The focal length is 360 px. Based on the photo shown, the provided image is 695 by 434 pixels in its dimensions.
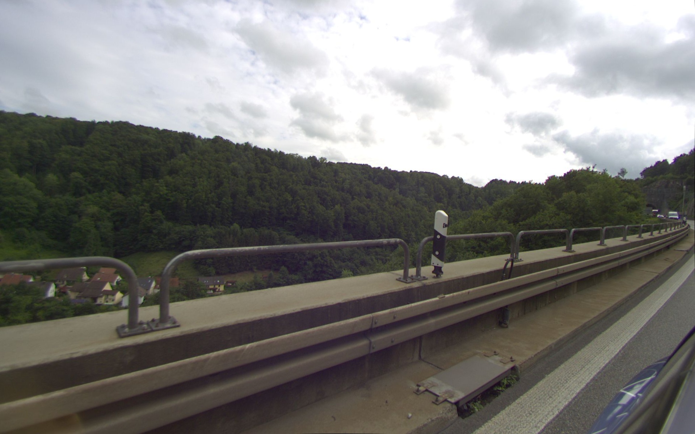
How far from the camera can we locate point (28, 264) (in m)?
1.62

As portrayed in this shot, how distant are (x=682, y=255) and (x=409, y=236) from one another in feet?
49.9

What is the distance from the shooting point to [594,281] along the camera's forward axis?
23.2 ft

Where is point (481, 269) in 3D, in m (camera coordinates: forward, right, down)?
(79.50, 30.78, 11.99)

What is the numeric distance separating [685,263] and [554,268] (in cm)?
1016

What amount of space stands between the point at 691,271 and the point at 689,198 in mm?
35792

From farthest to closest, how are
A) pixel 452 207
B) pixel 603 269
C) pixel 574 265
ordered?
1. pixel 603 269
2. pixel 574 265
3. pixel 452 207

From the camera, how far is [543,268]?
5.27 m

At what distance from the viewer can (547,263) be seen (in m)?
5.41

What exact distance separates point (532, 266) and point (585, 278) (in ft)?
8.29

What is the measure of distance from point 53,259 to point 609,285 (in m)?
8.67

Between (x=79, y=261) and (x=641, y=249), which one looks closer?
(x=79, y=261)

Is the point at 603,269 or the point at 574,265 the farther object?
the point at 603,269

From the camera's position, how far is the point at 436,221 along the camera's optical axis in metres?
3.68

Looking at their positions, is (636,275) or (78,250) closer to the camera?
(78,250)

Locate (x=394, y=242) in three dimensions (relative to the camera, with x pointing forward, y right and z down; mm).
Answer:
(3390, 484, 270)

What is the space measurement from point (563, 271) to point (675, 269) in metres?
7.73

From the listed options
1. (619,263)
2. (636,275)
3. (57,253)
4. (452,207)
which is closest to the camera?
(57,253)

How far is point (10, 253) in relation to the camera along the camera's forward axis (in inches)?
59.8

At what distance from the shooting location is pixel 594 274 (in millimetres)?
7043

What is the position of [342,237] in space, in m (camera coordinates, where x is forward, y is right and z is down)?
(2.80, 0.00, 0.18)

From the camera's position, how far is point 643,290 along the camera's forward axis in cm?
721

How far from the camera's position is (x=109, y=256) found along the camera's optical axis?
182 cm
